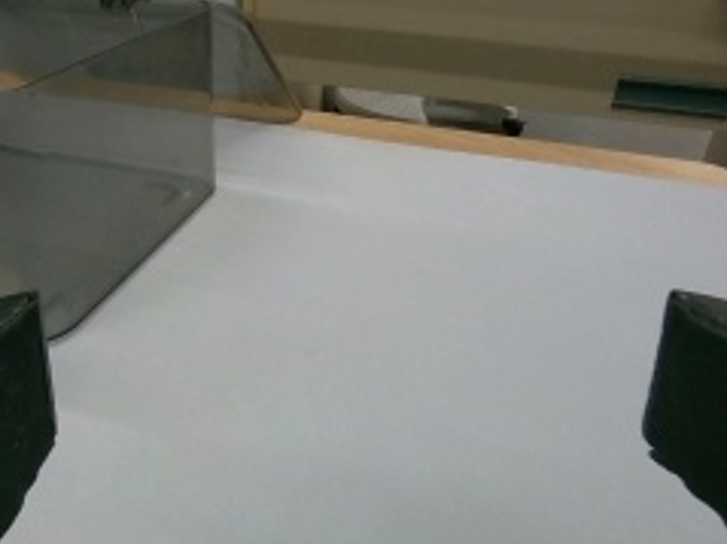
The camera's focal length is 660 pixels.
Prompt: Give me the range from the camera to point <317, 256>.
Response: 31.0cm.

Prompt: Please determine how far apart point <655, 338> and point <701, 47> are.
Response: 118.7cm.

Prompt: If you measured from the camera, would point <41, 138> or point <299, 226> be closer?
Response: Point <41, 138>.

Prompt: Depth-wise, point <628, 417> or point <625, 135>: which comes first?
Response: Point <628, 417>.

